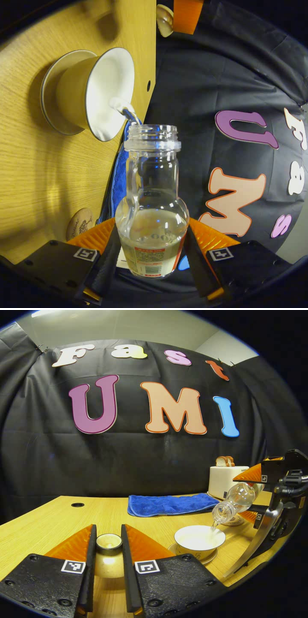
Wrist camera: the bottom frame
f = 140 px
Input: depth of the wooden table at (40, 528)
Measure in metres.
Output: About 0.195 metres
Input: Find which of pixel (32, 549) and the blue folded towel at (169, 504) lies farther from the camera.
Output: The blue folded towel at (169, 504)
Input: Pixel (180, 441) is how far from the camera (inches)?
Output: About 25.0 inches
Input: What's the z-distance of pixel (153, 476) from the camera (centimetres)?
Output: About 63.0 centimetres
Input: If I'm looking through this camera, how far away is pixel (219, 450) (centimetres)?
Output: About 67.6 centimetres
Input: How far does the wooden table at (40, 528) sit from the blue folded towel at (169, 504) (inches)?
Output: About 15.2 inches
